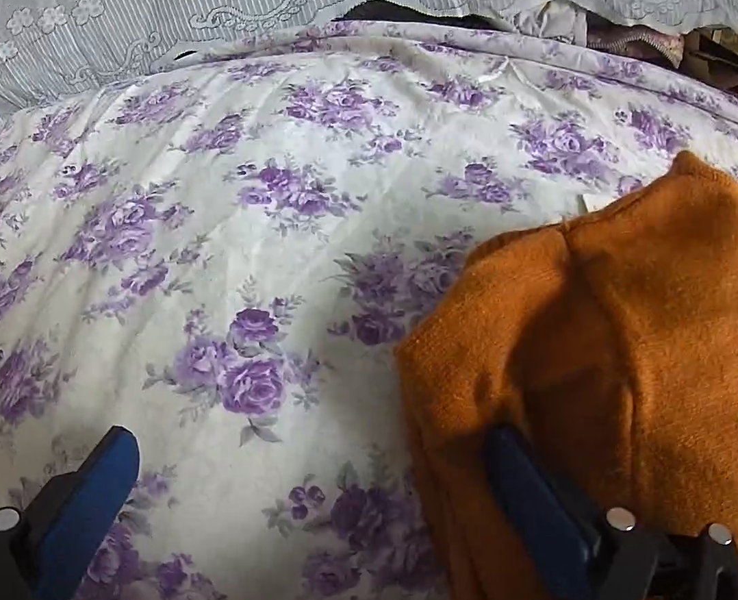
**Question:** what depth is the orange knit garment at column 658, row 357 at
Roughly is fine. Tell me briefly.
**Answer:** 3in, roughly.

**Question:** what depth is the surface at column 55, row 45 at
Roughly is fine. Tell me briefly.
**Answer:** 15in, roughly.

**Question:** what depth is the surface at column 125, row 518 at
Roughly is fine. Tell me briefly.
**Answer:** 4in, roughly.

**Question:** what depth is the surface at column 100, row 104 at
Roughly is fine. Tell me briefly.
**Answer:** 12in, roughly.

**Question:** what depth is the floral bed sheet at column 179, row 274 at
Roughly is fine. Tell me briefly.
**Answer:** 6in, roughly.

